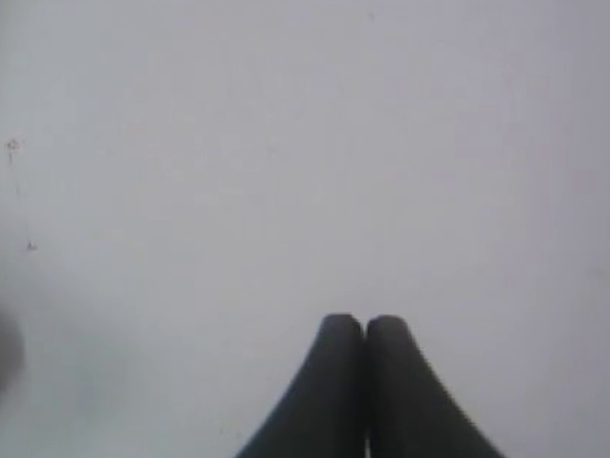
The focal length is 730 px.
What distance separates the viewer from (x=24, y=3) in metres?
0.256

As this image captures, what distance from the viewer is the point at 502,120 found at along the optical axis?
25.1 centimetres

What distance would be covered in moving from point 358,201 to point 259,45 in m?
0.065

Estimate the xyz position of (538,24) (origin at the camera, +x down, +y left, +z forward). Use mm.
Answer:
(-70, -79, 242)

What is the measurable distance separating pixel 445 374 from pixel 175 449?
10.9 centimetres

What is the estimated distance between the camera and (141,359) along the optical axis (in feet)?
0.930

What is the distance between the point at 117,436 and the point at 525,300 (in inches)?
6.48

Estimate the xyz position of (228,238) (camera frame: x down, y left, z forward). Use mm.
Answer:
(3, 28, 270)

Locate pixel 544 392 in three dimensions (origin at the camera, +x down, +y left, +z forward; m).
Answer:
(0.062, -0.091, 0.274)

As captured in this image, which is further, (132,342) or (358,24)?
(132,342)

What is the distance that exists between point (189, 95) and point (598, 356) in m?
0.178

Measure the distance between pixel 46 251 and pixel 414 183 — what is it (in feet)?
0.449

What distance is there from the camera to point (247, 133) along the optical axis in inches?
10.24

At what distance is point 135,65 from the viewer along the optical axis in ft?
0.846

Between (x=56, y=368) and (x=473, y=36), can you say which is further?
(x=56, y=368)

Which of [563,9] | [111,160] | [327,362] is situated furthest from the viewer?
[111,160]

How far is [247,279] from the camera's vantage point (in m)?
0.273

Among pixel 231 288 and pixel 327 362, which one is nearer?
pixel 327 362

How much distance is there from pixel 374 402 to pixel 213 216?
0.179 meters

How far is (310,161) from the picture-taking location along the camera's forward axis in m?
0.260

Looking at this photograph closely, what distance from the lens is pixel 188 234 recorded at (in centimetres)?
27.0

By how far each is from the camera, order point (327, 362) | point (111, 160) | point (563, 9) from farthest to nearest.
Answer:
point (111, 160) → point (563, 9) → point (327, 362)

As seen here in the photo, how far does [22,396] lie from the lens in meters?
0.291
